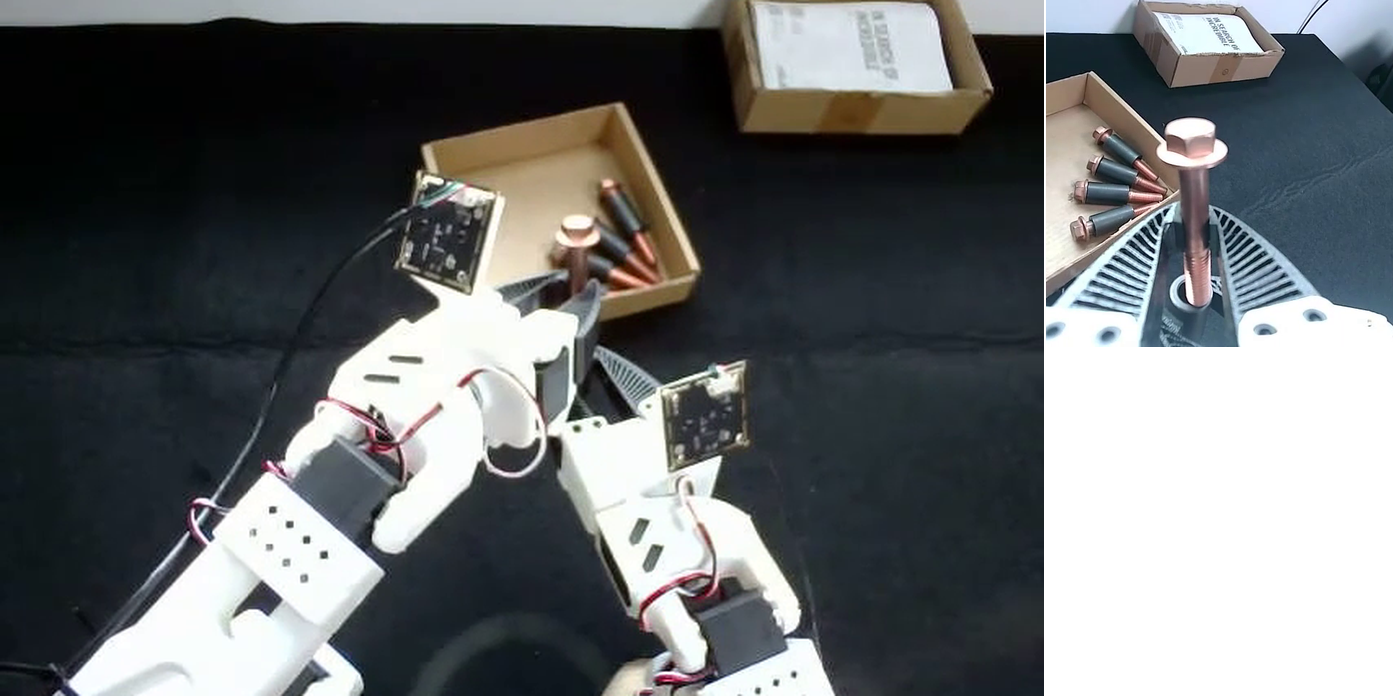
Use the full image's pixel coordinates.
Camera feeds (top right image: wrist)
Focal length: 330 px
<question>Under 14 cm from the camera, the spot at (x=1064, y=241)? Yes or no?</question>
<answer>no</answer>
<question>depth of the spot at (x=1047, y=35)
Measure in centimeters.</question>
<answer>approx. 38.8 cm</answer>
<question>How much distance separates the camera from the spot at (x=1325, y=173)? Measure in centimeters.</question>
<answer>approx. 44.6 cm</answer>
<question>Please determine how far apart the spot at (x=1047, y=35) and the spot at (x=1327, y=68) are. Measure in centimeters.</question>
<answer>approx. 49.3 cm</answer>
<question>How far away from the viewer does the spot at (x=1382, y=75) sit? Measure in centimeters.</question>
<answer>approx. 87.4 cm</answer>
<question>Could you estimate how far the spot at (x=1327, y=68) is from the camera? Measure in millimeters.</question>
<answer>approx. 648 mm</answer>
